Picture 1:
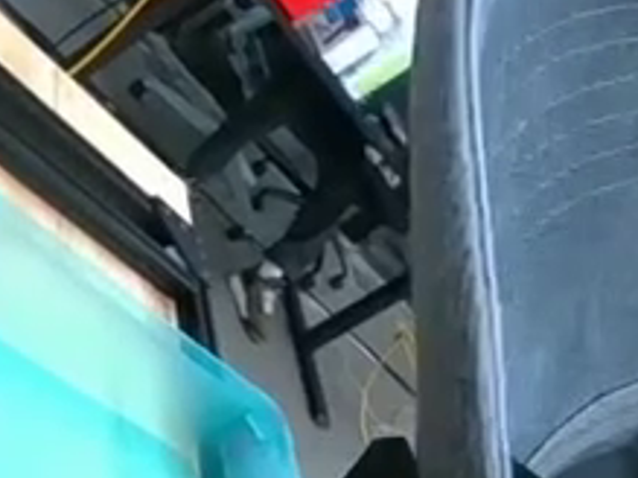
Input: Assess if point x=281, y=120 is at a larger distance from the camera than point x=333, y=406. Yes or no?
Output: no
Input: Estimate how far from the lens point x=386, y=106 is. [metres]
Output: roughly 2.89 m
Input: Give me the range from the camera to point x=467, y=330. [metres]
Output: roughly 0.09 m
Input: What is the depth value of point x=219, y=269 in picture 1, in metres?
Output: roughly 3.49 m
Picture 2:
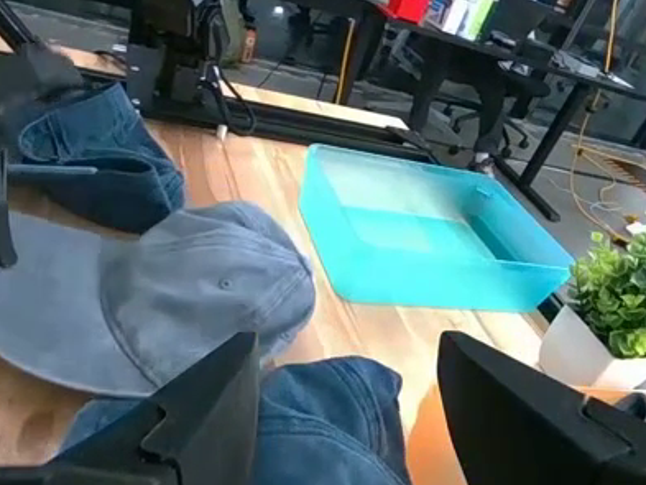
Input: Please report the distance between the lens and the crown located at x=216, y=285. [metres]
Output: roughly 0.28 m
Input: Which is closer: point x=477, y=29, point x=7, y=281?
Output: point x=7, y=281
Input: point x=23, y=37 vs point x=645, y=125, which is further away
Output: point x=645, y=125
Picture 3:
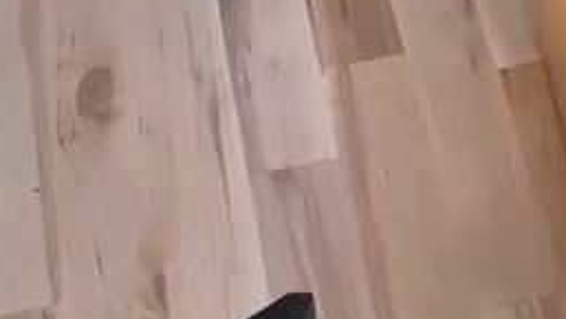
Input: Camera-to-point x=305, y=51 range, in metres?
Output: roughly 0.38 m
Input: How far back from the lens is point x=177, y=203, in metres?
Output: roughly 0.35 m
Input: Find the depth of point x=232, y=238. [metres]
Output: roughly 0.34 m
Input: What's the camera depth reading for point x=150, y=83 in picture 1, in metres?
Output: roughly 3.37 m
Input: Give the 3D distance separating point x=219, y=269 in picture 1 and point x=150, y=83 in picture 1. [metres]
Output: roughly 0.70 m
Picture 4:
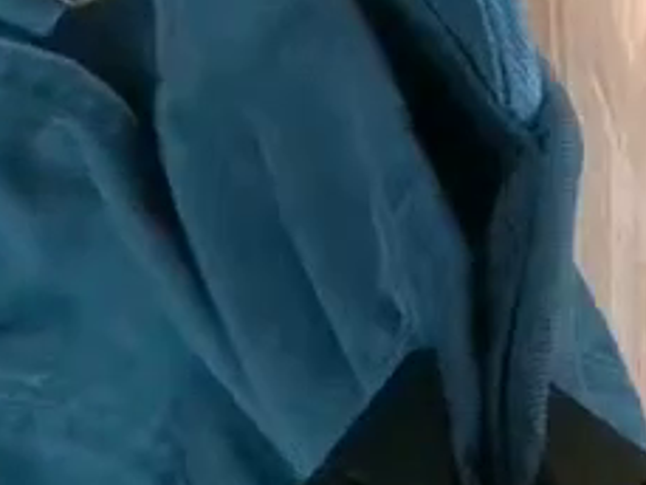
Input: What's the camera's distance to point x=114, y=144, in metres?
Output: roughly 0.15 m
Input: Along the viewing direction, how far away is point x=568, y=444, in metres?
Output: roughly 0.08 m
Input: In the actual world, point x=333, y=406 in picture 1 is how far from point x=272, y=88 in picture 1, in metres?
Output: roughly 1.34 m
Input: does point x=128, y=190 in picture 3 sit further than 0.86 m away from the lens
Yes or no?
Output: no
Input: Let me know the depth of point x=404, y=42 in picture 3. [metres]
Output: roughly 0.37 m
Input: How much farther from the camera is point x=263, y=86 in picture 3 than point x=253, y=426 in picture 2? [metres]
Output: 0.27 m
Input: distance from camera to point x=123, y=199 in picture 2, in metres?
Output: roughly 0.44 m
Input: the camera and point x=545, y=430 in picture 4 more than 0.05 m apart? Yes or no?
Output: yes
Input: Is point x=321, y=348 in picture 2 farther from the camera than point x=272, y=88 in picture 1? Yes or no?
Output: no
